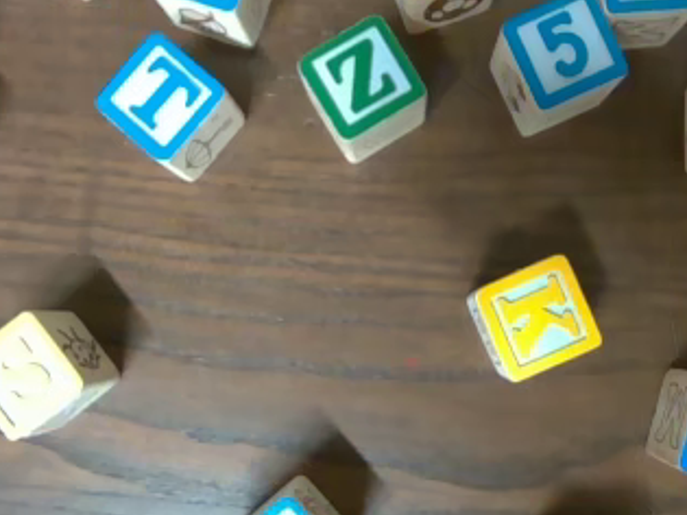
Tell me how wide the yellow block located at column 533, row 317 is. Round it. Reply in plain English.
The real width of the yellow block located at column 533, row 317 is roughly 0.03 m.

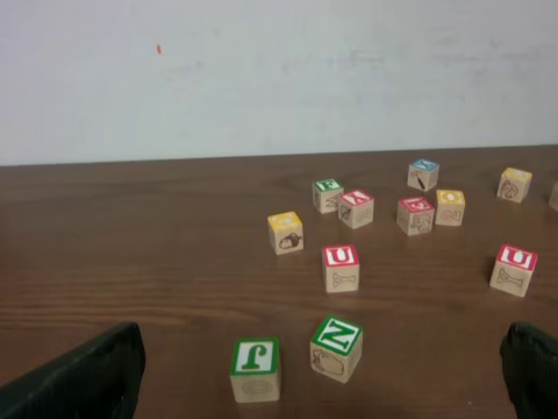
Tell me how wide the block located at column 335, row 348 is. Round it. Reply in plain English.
The real width of the block located at column 335, row 348 is roughly 0.04 m.

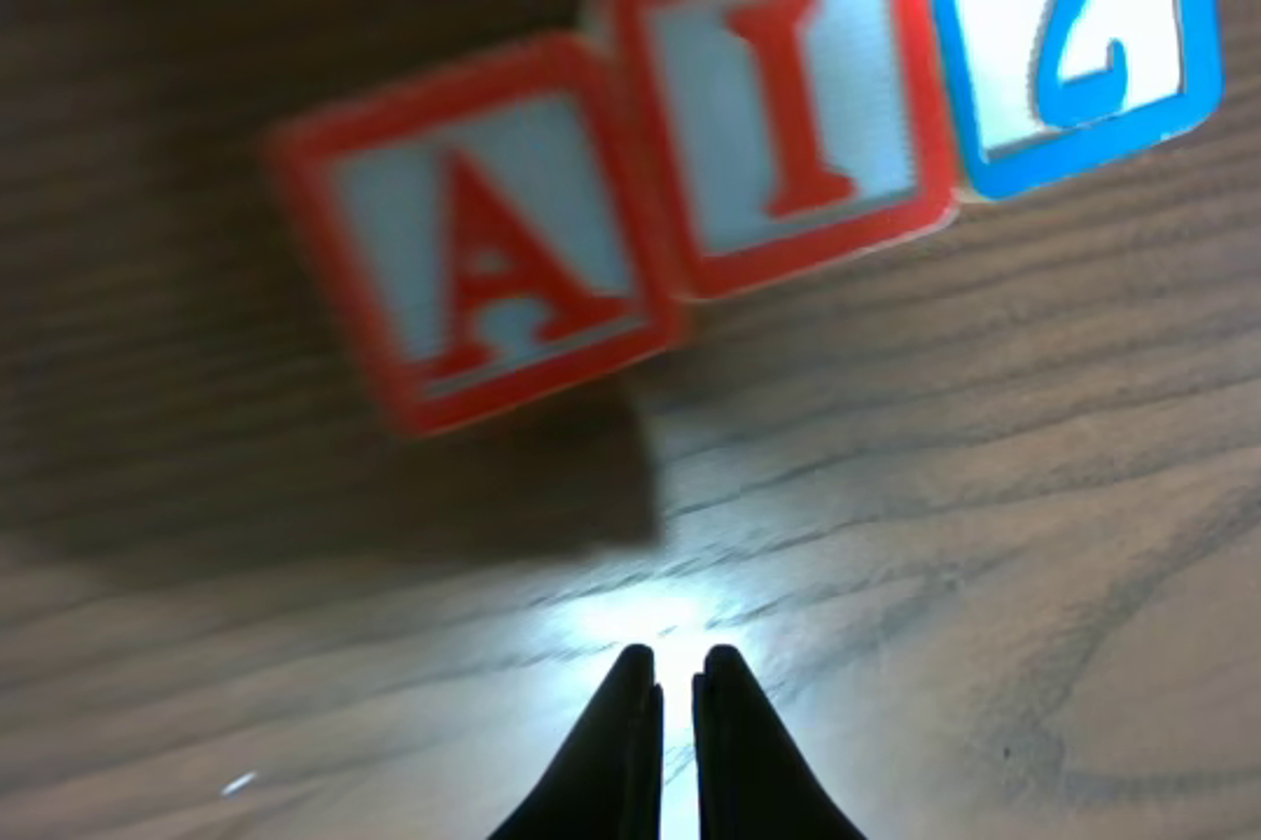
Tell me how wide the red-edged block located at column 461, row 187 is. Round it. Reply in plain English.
The real width of the red-edged block located at column 461, row 187 is roughly 0.03 m.

